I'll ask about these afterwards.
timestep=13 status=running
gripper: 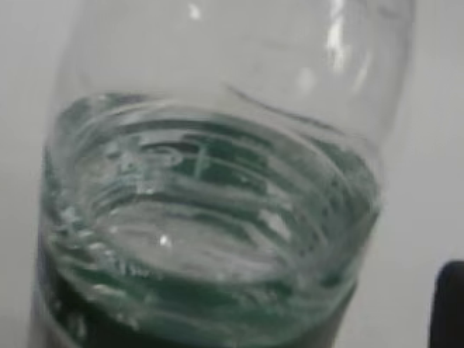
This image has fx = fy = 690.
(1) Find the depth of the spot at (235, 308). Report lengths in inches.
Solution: 4 in
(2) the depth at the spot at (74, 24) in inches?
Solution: 15 in
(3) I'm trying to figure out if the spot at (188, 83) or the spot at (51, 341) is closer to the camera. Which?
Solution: The spot at (51, 341)
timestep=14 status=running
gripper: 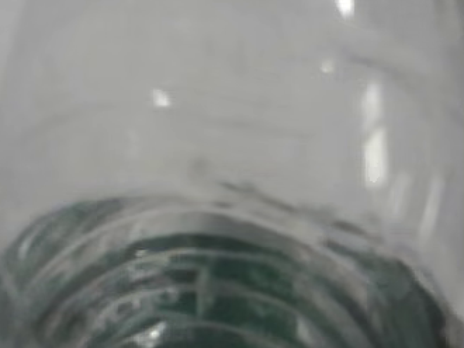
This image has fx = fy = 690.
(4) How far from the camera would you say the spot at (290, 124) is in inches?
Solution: 14 in
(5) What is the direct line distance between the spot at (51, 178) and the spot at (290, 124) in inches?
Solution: 5 in
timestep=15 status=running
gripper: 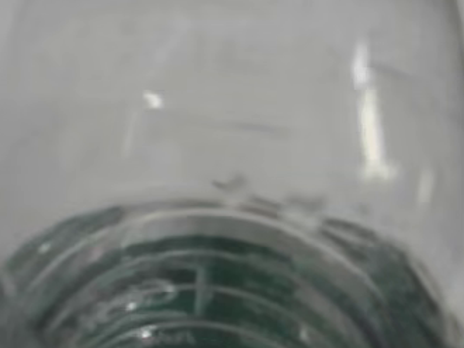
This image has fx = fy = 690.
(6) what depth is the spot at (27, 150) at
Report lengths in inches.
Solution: 11 in
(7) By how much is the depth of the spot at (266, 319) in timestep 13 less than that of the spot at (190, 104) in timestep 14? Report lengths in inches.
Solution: 9 in
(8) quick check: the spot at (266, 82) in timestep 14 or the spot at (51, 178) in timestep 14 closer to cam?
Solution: The spot at (51, 178) in timestep 14
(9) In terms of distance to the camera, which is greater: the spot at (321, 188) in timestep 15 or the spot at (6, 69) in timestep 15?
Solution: The spot at (6, 69) in timestep 15
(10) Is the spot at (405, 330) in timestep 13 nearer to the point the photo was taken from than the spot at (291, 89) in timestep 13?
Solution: Yes
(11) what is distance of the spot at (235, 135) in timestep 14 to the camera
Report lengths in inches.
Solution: 13 in
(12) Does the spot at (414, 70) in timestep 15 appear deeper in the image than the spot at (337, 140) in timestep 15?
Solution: Yes
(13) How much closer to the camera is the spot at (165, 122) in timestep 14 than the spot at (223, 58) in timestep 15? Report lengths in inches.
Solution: 2 in
